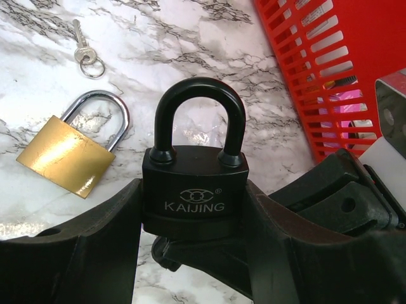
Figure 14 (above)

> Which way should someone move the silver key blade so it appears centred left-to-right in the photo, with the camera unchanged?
Right.
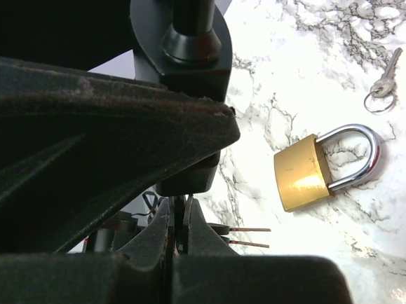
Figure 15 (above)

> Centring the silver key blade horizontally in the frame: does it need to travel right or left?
Left.
